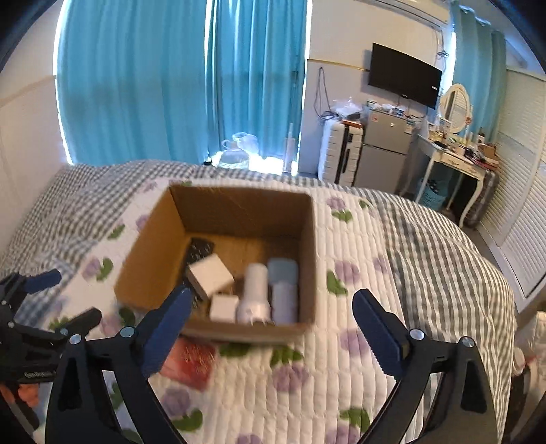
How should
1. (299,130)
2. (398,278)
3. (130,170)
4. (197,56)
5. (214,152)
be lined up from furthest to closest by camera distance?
(214,152) → (299,130) → (197,56) → (130,170) → (398,278)

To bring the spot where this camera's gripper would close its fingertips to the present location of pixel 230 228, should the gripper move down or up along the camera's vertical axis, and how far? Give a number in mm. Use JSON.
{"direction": "up", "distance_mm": 38}

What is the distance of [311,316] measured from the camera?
0.188 m

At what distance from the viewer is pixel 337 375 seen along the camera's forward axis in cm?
19.9

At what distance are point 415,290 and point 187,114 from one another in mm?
1846

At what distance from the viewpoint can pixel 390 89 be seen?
1.321 metres

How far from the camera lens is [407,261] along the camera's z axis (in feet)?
1.111

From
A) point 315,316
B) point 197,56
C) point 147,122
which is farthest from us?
point 197,56

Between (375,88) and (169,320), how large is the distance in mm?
2072

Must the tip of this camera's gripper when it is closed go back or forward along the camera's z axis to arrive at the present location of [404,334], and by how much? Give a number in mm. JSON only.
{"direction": "back", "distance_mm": 65}

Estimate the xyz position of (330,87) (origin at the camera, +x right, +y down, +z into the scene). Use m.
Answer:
(0.514, -1.259, 1.510)

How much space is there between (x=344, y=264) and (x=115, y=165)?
74.4 cm

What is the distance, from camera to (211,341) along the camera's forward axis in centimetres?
25.0

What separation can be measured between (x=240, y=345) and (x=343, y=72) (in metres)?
2.013

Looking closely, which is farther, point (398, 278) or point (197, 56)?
point (197, 56)

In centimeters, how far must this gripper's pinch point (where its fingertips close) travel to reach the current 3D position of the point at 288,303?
14.6

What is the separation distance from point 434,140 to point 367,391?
1.954 meters

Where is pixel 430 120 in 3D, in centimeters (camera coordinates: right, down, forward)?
(146.3, -101.7, 134.4)

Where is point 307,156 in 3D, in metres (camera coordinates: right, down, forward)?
(0.347, -0.719, 1.984)

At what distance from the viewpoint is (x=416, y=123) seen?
4.614 ft

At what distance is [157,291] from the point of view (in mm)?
260

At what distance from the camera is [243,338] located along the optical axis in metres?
0.212

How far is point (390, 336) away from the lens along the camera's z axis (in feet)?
0.217

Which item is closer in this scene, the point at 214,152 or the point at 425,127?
the point at 425,127

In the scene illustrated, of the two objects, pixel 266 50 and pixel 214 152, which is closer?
pixel 266 50

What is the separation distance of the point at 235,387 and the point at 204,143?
6.858 feet

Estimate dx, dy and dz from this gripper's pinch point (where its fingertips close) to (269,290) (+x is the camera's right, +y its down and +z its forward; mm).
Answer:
(-6, 46, 151)
